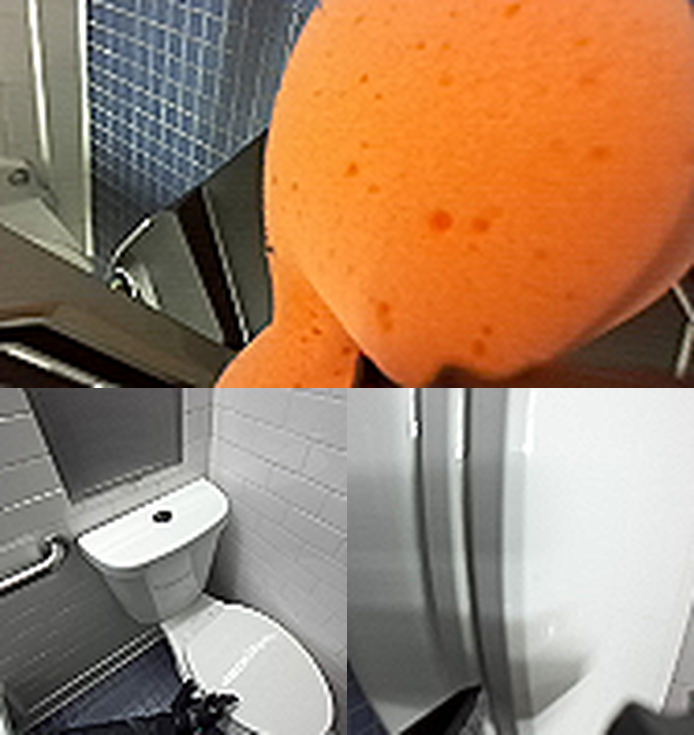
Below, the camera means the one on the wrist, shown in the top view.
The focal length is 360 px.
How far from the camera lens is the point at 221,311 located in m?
0.451

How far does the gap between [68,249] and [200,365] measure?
784mm

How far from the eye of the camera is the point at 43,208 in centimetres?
94.6

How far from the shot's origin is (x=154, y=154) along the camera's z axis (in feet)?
2.932

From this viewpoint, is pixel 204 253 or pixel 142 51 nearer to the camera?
pixel 204 253

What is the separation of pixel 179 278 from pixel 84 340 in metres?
0.264

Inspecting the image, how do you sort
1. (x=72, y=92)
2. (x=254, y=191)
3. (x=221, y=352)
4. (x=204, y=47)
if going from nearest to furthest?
(x=221, y=352), (x=254, y=191), (x=204, y=47), (x=72, y=92)

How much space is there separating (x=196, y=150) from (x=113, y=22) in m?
0.368

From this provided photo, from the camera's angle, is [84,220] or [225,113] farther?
[84,220]

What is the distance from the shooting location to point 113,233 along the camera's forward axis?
1106 mm

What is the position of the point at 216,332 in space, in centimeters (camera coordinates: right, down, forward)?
(-14.8, 16.7, 44.4)

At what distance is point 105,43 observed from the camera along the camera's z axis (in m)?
0.878

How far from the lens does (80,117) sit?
1002 millimetres

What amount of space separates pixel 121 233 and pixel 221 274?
0.787m

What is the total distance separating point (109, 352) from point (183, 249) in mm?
243

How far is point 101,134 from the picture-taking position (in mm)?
995

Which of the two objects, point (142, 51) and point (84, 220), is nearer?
point (142, 51)

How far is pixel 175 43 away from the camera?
0.755m

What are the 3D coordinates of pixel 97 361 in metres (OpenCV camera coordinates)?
(-0.153, 0.105, 0.229)

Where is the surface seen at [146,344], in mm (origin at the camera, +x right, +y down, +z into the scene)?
(-124, 96, 233)

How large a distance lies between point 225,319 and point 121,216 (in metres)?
0.783

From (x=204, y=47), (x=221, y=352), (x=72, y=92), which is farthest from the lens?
(x=72, y=92)

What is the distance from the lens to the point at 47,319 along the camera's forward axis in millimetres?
207
